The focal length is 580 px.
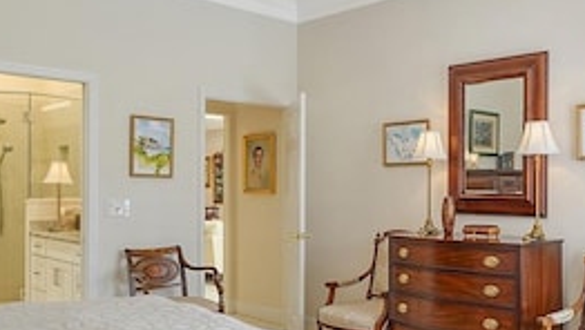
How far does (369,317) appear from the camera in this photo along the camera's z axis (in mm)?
3895

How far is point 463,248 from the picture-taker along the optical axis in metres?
3.37

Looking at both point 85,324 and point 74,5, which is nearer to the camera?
point 85,324

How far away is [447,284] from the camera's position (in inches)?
135

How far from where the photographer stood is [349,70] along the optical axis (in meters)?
4.88

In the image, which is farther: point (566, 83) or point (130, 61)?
point (130, 61)

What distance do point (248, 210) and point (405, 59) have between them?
2.28 meters

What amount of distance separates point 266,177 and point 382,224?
57.4 inches

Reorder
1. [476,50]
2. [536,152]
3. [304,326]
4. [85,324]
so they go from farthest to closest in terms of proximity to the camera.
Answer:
[304,326] > [476,50] > [536,152] > [85,324]

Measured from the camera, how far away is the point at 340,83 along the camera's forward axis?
4948mm

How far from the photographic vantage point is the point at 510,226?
3.72m

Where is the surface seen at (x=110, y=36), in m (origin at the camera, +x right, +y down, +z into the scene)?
(-1.25, -0.91, 4.37)

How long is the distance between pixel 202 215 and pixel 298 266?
0.87 meters

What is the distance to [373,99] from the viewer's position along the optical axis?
15.3 feet

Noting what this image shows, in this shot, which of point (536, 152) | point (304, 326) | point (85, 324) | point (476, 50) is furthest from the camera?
point (304, 326)

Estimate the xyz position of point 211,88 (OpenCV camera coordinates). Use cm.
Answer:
(-62, -61, 483)

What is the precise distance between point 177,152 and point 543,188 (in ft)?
8.86

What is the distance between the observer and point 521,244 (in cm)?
315

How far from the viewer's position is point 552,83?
352 centimetres

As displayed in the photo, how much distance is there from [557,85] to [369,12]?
5.80ft

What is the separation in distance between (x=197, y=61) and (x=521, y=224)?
9.07 feet

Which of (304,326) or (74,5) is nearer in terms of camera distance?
(74,5)

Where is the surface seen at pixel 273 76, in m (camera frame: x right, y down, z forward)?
(-0.13, -0.77, 5.23)
